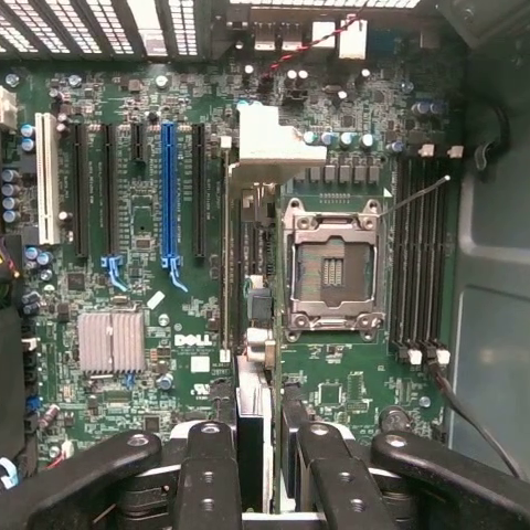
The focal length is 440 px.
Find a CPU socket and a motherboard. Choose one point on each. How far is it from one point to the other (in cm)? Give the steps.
CPU socket: pixel (334, 248), depth ≈ 30.9 cm
Motherboard: pixel (161, 264), depth ≈ 29.7 cm
Difference in the image plane ≈ 12.1 cm
Depth difference = 30.9 - 29.7 = 1.2 cm
Distance = sqrt(difference in the image plane^2 + depth difference^2) = sqrt(12.1^2 + 1.2^2) = 12.2 cm
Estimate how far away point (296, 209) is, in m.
0.307
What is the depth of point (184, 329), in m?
0.314
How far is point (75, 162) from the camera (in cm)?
28.9
